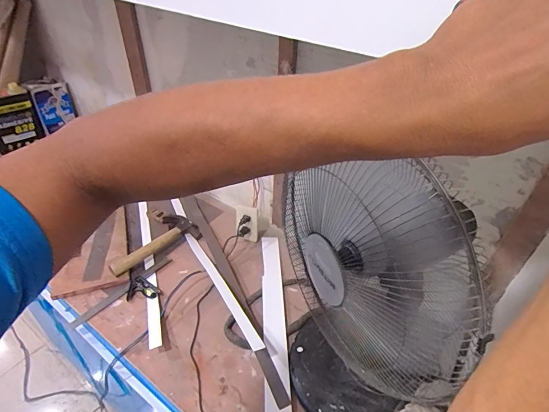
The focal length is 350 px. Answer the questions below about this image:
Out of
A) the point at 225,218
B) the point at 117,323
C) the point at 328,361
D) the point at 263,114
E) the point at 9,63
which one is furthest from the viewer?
the point at 9,63

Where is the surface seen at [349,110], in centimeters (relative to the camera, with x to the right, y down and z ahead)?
(4.1, -5.2, 19.4)

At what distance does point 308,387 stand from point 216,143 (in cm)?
69.8

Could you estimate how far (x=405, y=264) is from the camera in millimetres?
594

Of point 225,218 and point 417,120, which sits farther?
point 225,218

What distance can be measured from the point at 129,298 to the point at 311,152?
894mm

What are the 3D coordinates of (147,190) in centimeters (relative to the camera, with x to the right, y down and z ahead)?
(-9.7, -1.2, 26.7)

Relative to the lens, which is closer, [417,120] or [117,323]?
[417,120]

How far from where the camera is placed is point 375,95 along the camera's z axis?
0.188 meters

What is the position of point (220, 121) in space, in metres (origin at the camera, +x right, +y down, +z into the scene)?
(-0.034, -0.053, 0.220)

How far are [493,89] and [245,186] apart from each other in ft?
3.664

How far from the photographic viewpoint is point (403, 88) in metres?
0.184

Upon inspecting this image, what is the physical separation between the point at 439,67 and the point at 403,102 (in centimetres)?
2.4

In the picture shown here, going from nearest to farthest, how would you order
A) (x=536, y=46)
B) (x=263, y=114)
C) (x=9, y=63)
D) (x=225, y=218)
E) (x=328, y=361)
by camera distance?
1. (x=536, y=46)
2. (x=263, y=114)
3. (x=328, y=361)
4. (x=225, y=218)
5. (x=9, y=63)

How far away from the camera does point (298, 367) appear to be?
2.622ft

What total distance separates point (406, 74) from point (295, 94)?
61 mm

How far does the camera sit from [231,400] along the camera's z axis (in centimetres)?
76.0

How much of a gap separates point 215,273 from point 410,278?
0.587m

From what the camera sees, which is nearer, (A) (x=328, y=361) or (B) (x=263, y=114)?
(B) (x=263, y=114)

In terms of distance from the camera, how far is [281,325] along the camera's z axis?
0.900 metres

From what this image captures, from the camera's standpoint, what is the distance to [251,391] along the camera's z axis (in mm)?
773

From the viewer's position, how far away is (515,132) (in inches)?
6.76

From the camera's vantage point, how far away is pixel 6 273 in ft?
0.702
